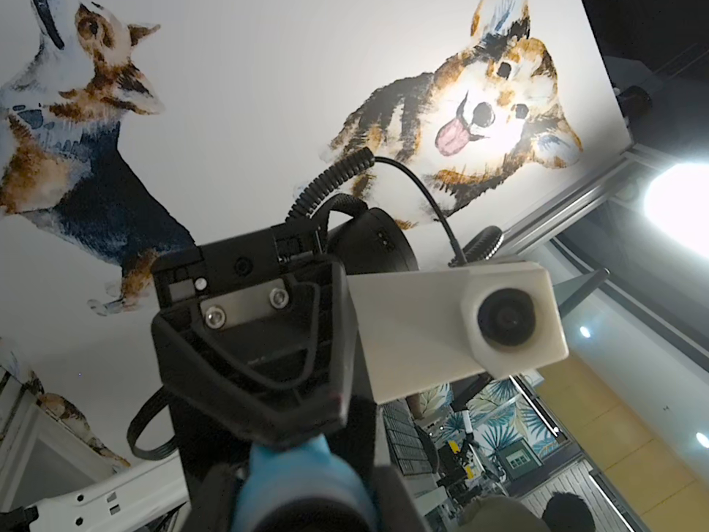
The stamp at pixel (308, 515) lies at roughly 0.08 m from the camera.
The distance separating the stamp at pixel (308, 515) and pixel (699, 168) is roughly 0.70 m.
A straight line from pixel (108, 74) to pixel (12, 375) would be 0.43 m long.
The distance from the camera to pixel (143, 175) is 0.60 m.
